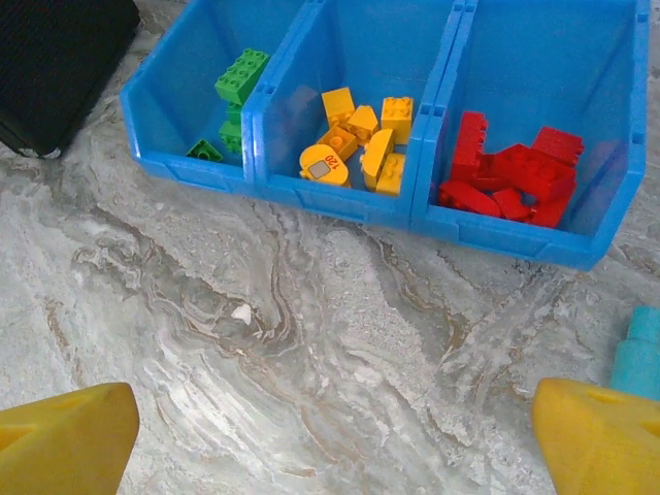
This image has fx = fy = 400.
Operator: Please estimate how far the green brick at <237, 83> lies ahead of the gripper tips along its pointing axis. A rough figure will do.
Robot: Still 39 centimetres.
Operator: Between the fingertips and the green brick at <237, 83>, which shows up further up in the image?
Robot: In the image, the green brick at <237, 83> appears further up.
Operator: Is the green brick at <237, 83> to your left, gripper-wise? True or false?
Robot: true
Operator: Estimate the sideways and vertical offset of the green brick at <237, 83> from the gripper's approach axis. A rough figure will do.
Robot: The gripper should go 10 centimetres left and 5 centimetres up.
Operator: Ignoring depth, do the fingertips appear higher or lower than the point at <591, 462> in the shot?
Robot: The fingertips are higher in the shot.
